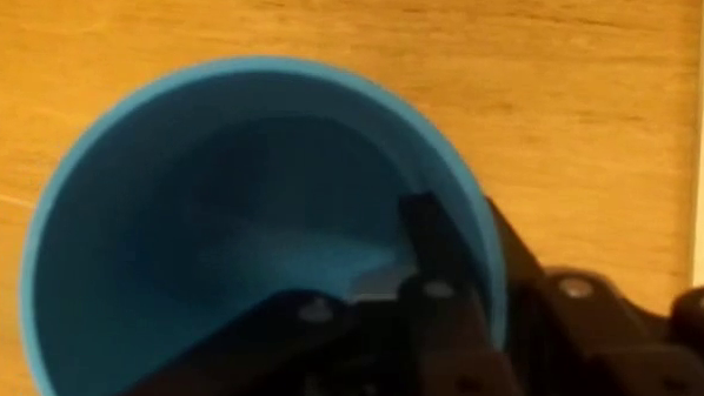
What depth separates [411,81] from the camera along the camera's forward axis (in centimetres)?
28.4

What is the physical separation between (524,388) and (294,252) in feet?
0.28

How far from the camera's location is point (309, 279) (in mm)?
207

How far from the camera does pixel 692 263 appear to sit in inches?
10.33

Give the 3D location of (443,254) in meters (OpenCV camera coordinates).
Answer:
(0.015, 0.009, 0.142)

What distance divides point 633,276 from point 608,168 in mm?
35

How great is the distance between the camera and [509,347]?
0.443ft

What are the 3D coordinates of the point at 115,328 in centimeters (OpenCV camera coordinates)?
(-4.6, 2.6, 16.8)

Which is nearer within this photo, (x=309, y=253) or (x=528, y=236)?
(x=309, y=253)

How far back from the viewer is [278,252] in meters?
0.20

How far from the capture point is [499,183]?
281 millimetres

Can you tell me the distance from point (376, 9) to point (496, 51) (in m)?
0.04

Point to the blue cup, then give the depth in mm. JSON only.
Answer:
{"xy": [187, 228], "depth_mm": 197}

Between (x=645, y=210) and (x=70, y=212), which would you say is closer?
(x=70, y=212)

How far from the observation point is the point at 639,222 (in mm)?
273

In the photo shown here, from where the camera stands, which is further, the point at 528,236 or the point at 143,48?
the point at 143,48

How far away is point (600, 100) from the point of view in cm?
27.1

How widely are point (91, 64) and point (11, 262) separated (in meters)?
0.08
